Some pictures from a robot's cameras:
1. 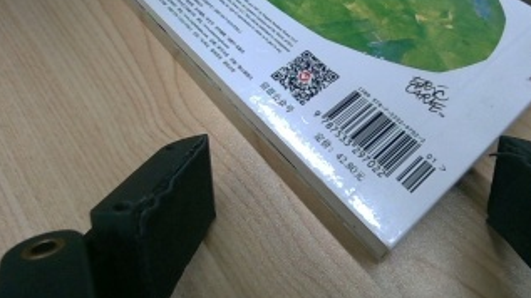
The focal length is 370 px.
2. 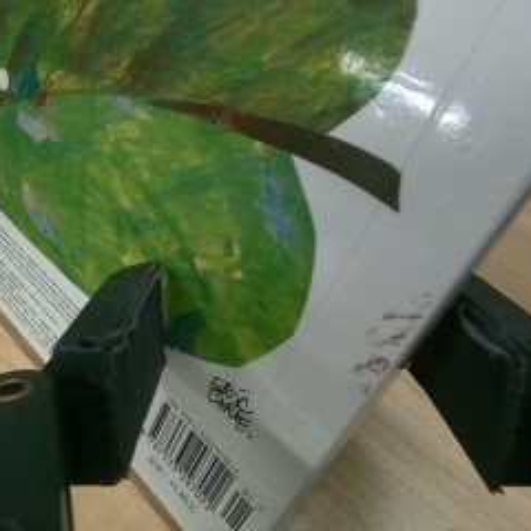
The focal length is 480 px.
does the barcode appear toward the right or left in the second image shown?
left
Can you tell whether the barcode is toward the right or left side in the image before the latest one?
right
